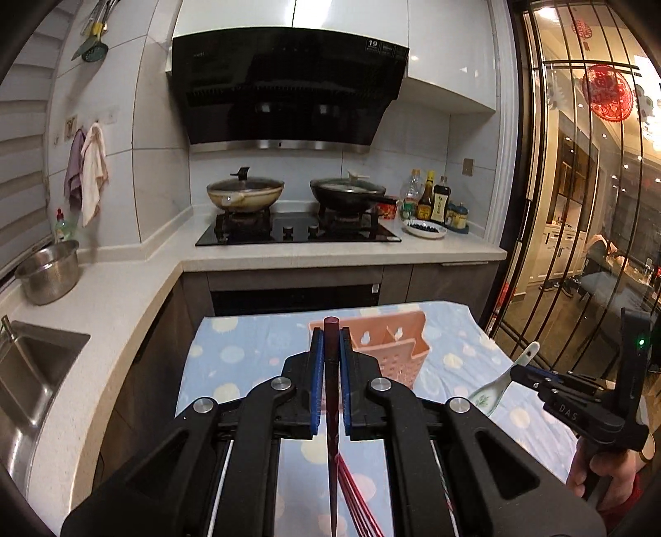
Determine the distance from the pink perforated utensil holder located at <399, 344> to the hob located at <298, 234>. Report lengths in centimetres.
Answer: Roughly 70.3 cm
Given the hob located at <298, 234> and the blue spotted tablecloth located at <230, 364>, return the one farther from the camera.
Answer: The hob
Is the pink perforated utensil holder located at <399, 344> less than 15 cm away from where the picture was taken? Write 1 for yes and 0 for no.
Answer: 0
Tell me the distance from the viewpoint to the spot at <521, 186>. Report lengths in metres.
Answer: Roughly 0.886 m
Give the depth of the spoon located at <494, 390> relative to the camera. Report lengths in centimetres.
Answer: Roughly 19.8 cm
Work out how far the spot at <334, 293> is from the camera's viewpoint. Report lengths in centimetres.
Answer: Roughly 87.2 cm
